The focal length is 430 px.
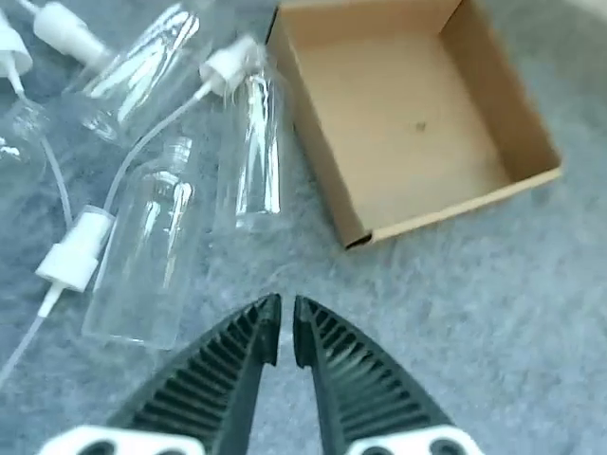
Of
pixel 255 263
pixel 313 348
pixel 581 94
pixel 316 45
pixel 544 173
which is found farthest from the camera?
pixel 581 94

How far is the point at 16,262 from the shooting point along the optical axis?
0.21m

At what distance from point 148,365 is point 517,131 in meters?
0.28

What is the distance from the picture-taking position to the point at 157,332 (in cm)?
22.5

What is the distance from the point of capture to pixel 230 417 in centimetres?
8.5

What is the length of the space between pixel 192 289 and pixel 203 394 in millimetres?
154

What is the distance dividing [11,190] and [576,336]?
1.175ft

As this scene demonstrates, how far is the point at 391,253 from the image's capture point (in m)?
0.28

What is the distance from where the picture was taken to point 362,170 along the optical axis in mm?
284

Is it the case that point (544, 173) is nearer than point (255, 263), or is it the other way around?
point (255, 263)

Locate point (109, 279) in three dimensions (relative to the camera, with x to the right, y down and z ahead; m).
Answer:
(-0.107, 0.027, 0.225)

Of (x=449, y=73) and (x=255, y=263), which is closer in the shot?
(x=255, y=263)

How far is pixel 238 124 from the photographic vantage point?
0.886 ft

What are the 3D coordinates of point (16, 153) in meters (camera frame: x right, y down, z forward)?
(-0.158, -0.040, 0.228)

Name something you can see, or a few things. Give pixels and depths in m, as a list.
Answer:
- box (408,124): 0.305 m
- bottle (147,250): 0.234 m

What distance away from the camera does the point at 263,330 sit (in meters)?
0.11

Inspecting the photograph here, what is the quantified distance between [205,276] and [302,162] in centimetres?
9.4

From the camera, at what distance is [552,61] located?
36.8 centimetres
